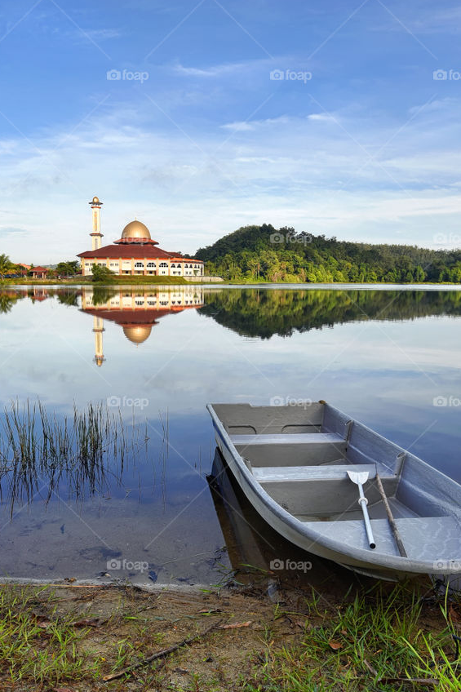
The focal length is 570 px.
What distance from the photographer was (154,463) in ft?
23.5

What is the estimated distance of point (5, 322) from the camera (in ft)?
84.0

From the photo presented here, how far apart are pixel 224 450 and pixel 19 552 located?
2209 mm

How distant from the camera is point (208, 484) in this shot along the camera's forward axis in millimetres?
6637

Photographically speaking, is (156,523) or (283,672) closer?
(283,672)

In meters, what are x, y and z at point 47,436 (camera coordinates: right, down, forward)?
(-2.36, 1.17, 7.29)

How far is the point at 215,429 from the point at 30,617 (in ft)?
11.5

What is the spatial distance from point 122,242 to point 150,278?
24.2 ft

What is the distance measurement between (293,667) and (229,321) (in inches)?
963

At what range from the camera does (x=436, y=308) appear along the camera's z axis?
3874 cm

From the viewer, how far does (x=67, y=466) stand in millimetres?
6938

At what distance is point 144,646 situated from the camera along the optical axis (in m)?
3.13

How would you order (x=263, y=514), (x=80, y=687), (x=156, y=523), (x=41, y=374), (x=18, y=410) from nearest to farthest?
(x=80, y=687) → (x=263, y=514) → (x=156, y=523) → (x=18, y=410) → (x=41, y=374)

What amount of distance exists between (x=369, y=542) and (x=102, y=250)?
232ft

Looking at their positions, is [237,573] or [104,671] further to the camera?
[237,573]

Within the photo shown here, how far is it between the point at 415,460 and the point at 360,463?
1.07 meters

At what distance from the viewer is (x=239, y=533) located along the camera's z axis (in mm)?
5403

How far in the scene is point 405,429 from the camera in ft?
29.0

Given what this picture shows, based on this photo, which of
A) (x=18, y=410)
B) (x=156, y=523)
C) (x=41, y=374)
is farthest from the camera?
(x=41, y=374)

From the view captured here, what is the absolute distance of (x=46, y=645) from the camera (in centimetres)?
310

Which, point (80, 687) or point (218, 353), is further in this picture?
point (218, 353)

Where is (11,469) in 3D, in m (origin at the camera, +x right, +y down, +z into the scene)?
(-2.64, 1.49, 6.80)

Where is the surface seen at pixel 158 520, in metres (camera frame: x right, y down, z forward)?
(-0.71, 1.73, 5.60)
